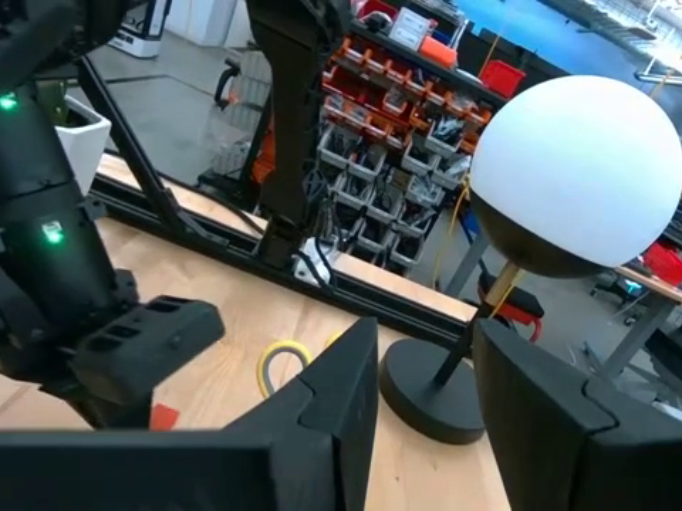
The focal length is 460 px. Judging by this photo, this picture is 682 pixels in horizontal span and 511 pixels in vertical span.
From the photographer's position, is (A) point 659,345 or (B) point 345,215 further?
(A) point 659,345

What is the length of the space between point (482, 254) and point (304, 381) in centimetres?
268.9

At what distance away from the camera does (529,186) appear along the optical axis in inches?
15.66

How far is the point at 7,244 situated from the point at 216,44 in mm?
5593

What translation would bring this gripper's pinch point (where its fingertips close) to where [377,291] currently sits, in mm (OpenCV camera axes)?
(37, 36, 591)

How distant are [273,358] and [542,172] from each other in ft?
1.106

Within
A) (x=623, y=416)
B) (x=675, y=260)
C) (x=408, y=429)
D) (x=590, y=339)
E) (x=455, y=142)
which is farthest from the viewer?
(x=590, y=339)

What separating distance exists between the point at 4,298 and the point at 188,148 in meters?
3.294

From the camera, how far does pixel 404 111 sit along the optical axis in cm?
212.7

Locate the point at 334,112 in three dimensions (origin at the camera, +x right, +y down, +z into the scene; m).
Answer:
(-0.024, -0.668, 2.152)

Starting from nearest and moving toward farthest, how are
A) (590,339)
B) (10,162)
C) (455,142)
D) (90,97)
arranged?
(10,162) → (90,97) → (455,142) → (590,339)

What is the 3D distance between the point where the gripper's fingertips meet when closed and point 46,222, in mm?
189

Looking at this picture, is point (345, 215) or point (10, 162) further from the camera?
point (345, 215)

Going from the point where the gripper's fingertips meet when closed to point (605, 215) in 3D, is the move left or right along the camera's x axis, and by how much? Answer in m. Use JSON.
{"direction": "right", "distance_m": 0.211}

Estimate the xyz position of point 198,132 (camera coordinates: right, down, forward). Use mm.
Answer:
(-1098, -955, 3652)

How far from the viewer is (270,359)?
0.508 meters

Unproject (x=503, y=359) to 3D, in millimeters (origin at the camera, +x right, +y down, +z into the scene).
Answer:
(30, 19, 81)

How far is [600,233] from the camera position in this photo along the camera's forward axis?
1.257 feet

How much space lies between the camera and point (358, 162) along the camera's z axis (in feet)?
7.236

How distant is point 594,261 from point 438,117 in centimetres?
184.3

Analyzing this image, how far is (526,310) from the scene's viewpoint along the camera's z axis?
239.7 cm

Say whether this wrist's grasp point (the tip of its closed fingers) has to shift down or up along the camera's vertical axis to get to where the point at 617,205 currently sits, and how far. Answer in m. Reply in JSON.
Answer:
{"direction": "up", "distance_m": 0.063}

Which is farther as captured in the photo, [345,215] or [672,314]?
[672,314]

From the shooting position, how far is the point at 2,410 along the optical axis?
35.2cm

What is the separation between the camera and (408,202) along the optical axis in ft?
7.448

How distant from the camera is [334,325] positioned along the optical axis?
2.017 feet

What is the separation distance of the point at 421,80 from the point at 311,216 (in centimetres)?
169.9
